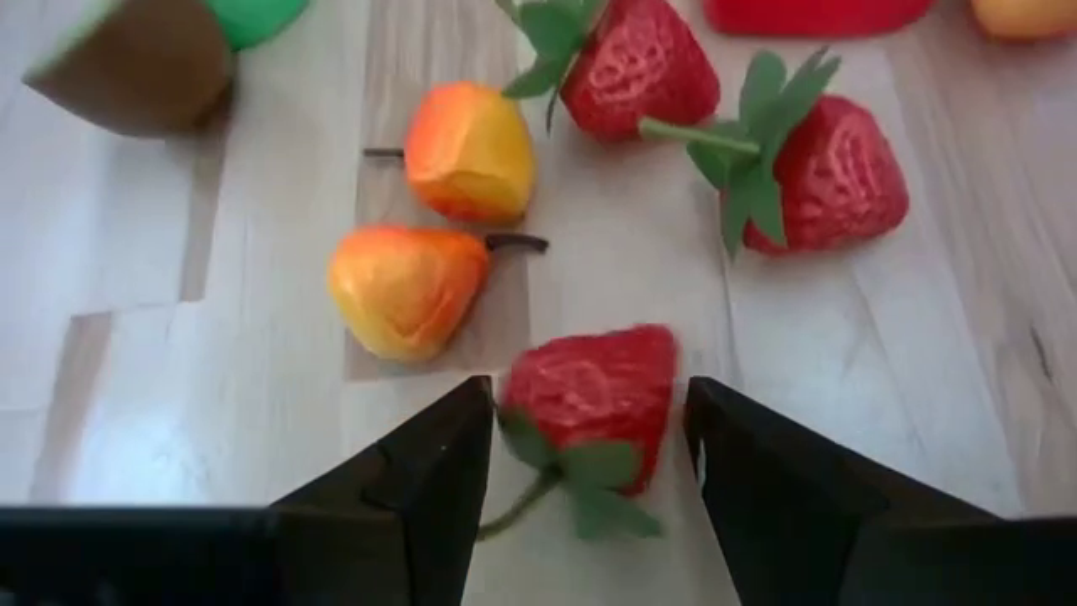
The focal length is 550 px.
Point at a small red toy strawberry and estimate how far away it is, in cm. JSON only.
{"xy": [798, 162], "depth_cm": 9.6}
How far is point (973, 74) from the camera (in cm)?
12.0
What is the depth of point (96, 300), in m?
0.15
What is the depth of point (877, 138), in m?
0.10
